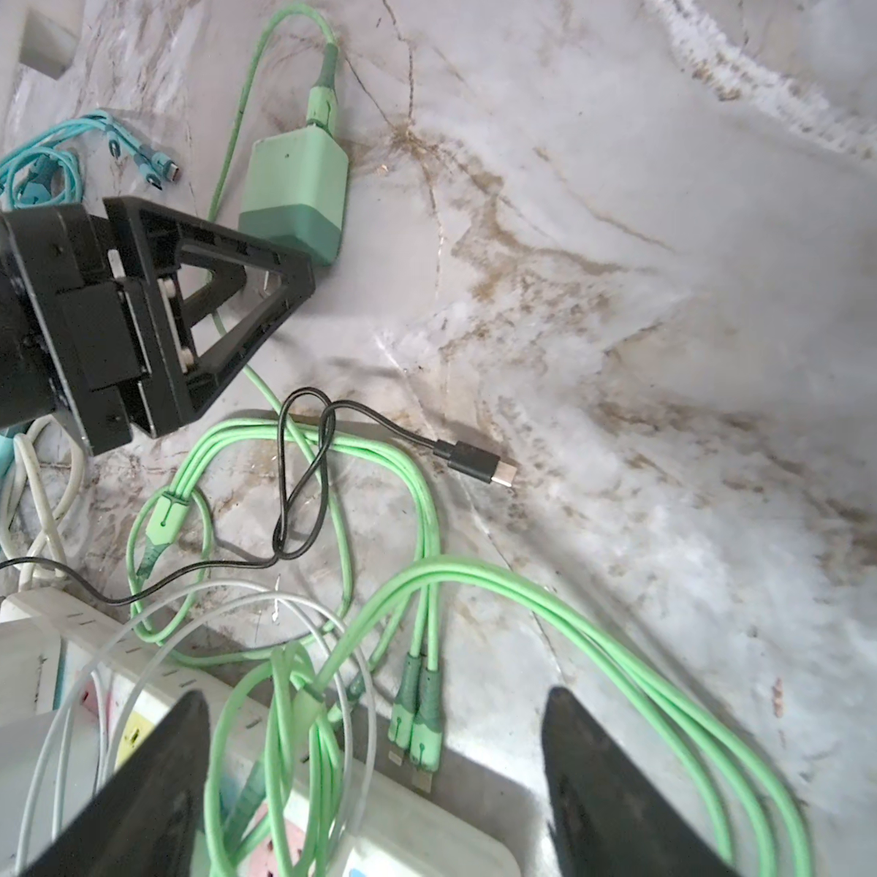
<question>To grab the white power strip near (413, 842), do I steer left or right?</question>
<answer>Right.</answer>
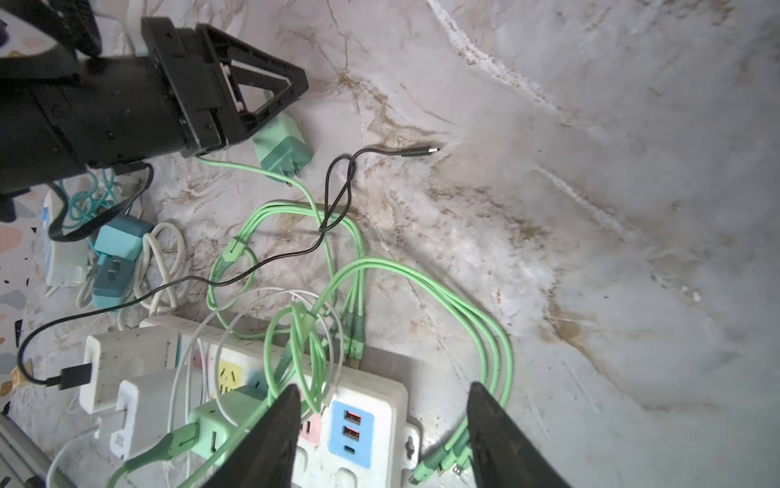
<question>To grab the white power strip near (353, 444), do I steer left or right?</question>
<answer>Left.</answer>
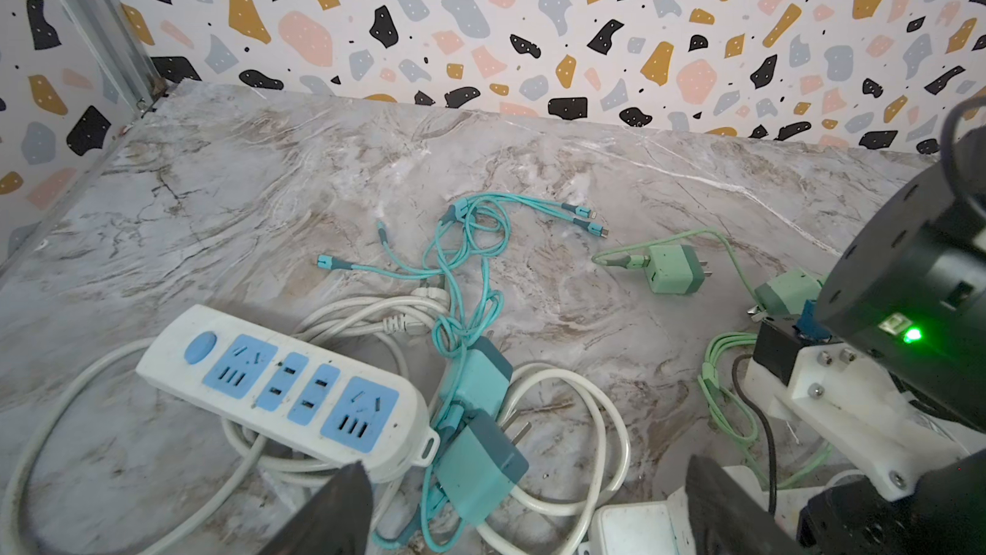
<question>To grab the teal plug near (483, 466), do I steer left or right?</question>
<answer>Left.</answer>
